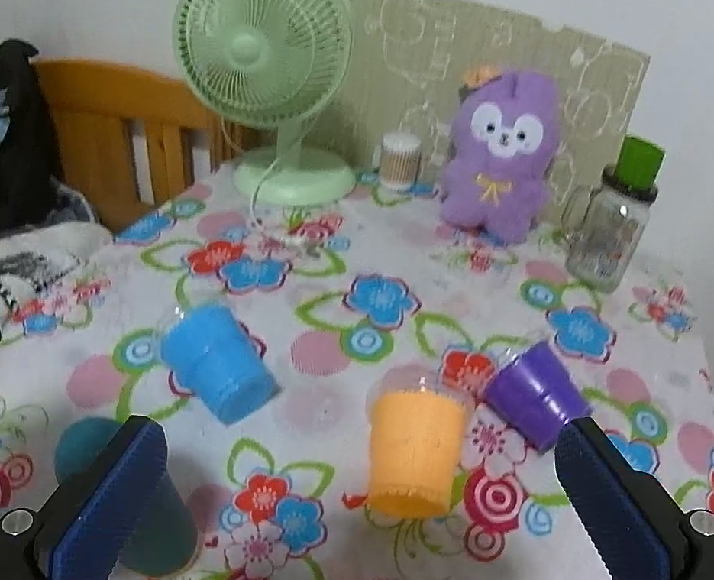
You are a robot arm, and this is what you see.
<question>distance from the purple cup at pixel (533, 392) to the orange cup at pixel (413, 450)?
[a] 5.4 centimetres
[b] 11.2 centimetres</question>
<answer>b</answer>
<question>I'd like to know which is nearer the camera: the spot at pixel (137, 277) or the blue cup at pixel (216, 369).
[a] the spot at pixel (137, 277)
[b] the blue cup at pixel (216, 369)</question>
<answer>b</answer>
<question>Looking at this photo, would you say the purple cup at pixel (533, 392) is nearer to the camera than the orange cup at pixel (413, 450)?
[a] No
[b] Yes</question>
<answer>a</answer>
